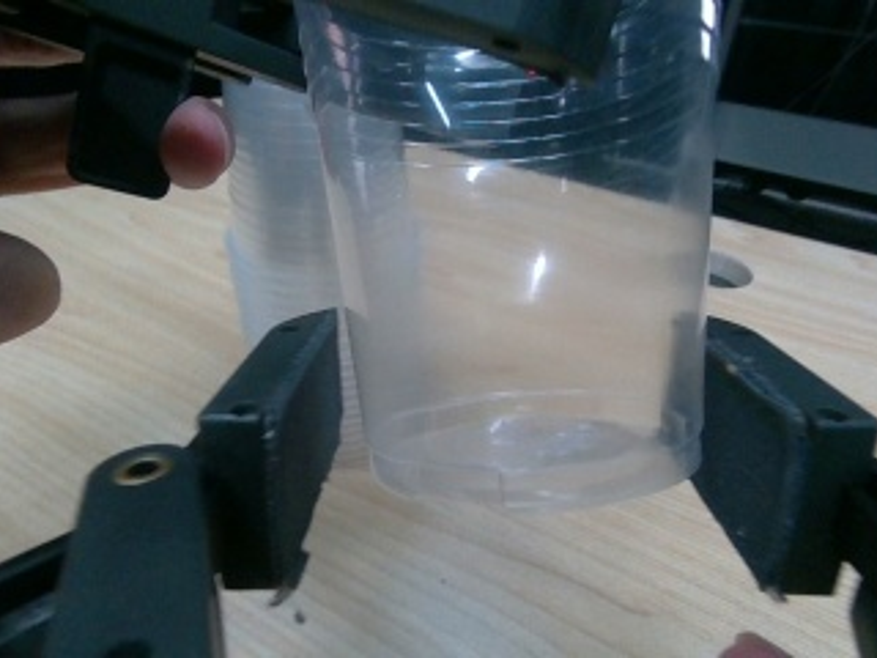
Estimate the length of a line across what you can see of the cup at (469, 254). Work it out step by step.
Real size ≈ 5.1 cm
Edges: (338, 254), (705, 254)
Size in pixels = 705 - 338 = 367 px
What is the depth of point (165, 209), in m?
0.434
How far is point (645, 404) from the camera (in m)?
0.081
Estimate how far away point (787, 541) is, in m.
0.073
